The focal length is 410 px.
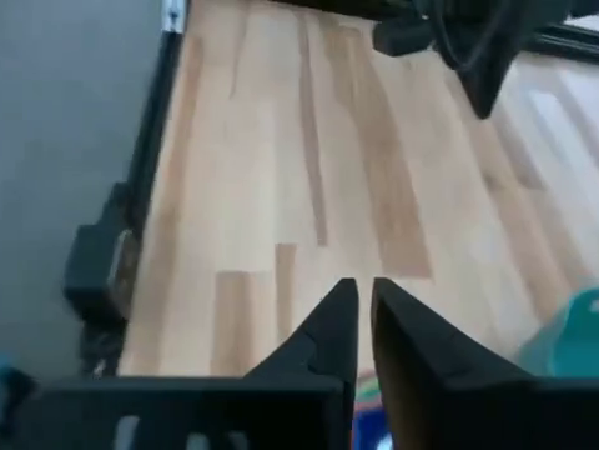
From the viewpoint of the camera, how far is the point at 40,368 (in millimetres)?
248

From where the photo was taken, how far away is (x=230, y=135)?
15.73 inches

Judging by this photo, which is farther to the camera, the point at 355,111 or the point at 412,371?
the point at 355,111

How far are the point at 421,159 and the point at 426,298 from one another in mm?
176

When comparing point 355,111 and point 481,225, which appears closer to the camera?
point 481,225

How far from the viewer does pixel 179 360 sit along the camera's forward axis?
0.873 ft

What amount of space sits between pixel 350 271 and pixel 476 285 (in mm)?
119

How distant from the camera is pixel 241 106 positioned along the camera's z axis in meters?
0.428

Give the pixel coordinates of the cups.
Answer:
(357,399)

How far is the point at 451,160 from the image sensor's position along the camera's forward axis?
45.0 cm

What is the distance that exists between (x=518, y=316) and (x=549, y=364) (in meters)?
0.099

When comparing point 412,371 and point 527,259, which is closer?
point 412,371

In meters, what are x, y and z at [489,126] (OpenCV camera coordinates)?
(0.250, -0.129, 0.509)

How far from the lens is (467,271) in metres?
0.357

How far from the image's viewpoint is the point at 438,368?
2.43 inches

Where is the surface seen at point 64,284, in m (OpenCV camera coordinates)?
(-0.129, 0.033, 0.229)

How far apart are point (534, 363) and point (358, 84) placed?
1.225 ft

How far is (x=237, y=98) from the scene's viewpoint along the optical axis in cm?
43.6
